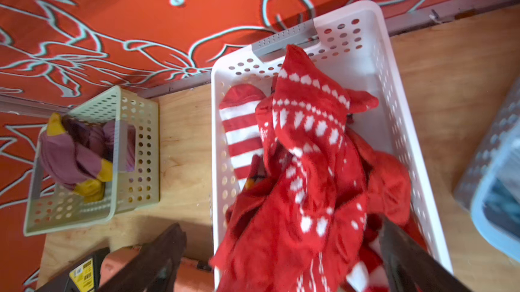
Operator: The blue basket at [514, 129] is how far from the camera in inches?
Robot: 5.5 inches
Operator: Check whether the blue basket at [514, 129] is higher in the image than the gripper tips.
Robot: yes
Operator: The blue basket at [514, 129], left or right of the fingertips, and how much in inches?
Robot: right: 6.3 inches
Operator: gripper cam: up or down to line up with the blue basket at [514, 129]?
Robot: up
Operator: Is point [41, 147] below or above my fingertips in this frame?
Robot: above
